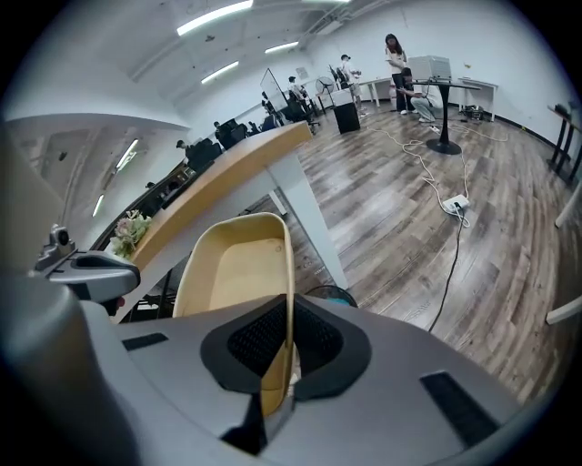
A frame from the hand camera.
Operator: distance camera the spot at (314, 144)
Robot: Approximately 2.38 m
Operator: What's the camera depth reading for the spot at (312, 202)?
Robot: Approximately 0.27 m
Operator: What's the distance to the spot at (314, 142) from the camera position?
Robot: Approximately 2.45 m
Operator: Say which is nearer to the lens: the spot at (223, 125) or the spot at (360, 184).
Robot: The spot at (360, 184)
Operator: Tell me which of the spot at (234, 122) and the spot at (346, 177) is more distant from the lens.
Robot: The spot at (234, 122)
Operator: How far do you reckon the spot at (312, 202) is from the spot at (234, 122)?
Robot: Approximately 2.37 m
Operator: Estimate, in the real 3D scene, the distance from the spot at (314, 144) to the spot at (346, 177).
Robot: Approximately 1.53 m
